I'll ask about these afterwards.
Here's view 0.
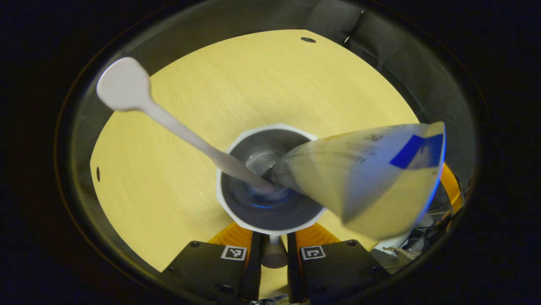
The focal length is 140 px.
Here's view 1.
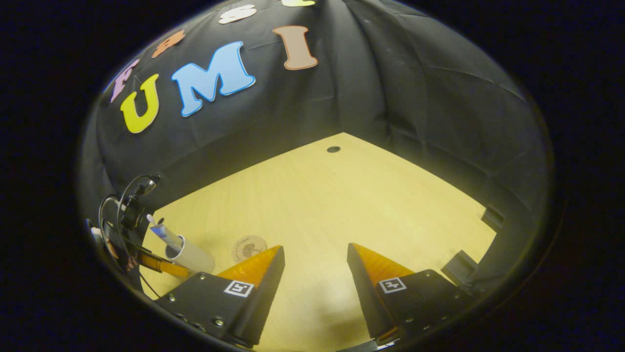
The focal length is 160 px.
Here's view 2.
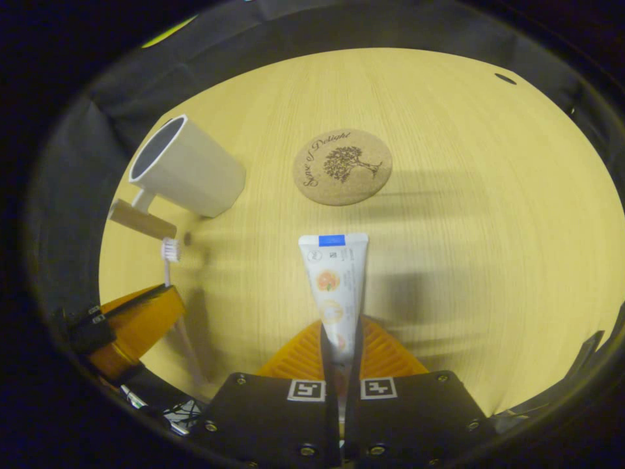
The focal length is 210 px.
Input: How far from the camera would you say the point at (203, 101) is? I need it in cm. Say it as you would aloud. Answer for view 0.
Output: nineteen centimetres
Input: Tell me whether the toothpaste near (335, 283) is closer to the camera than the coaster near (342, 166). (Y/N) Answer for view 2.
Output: Y
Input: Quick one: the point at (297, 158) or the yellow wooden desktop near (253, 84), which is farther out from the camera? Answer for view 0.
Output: the yellow wooden desktop near (253, 84)
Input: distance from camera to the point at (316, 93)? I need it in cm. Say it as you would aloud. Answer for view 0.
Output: twenty-one centimetres
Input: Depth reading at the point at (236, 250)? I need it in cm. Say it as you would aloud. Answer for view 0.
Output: six centimetres
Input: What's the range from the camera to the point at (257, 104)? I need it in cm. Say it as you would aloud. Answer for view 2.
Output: twenty-seven centimetres
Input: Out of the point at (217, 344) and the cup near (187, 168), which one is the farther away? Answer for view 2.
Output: the point at (217, 344)
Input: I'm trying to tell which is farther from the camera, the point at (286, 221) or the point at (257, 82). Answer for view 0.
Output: the point at (257, 82)
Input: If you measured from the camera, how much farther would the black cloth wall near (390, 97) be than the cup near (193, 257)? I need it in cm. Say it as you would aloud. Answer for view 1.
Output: thirty-five centimetres
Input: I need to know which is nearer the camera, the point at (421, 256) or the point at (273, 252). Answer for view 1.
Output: the point at (273, 252)
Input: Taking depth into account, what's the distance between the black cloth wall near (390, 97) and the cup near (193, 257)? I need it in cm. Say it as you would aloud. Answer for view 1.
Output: ninety-two centimetres
